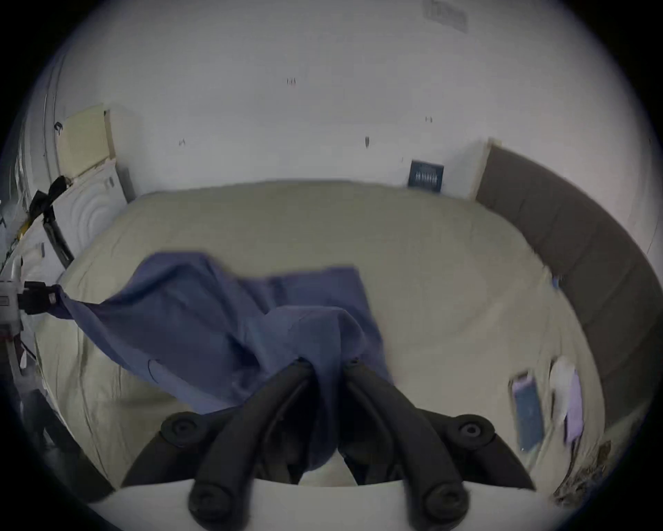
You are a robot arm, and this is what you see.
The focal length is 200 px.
Find the depth of pixel (214, 256).
[1] 15.5 in
[2] 8.1 in
[3] 29.7 in
[1] 15.5 in
For the log: distance between pixel (465, 396) and pixel (237, 347)?
[1] 6.0 in
[2] 12.9 in
[2] 12.9 in
Is pixel (380, 319) in excess of 8 in from the lens?
[1] No
[2] Yes
[2] Yes
I want to know how far pixel (380, 319) is from pixel (214, 256).
[1] 4.1 in
[2] 2.2 in
[3] 7.8 in
[4] 14.6 in
[4] 14.6 in
Is pixel (423, 319) more in the foreground than pixel (465, 396)?
[1] No
[2] Yes
[1] No
What's the spatial distance between pixel (495, 327) and pixel (423, 319)?
[1] 1.9 in
[2] 3.4 in
[3] 1.0 in
[4] 6.0 in
[4] 6.0 in
